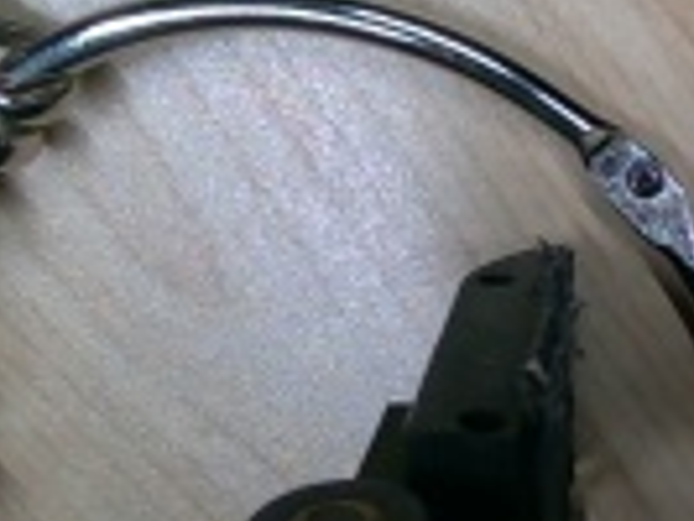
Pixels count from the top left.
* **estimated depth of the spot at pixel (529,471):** 68 mm
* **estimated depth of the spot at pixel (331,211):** 110 mm
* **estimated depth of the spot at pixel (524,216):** 105 mm
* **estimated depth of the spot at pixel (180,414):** 120 mm
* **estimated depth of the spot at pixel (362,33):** 103 mm
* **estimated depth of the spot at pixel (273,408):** 117 mm
